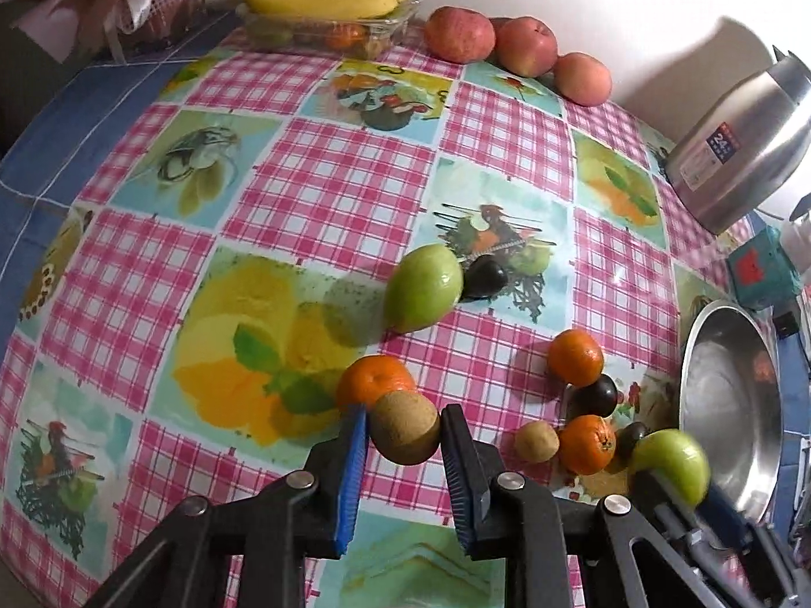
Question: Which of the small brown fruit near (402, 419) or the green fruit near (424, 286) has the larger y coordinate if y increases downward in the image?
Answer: the small brown fruit

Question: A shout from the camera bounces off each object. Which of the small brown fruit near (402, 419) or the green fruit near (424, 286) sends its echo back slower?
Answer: the green fruit

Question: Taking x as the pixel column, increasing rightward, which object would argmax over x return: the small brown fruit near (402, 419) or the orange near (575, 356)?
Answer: the orange

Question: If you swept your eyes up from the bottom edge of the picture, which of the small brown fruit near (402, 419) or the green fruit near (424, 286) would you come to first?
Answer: the small brown fruit

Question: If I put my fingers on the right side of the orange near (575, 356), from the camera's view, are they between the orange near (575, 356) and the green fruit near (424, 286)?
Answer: no

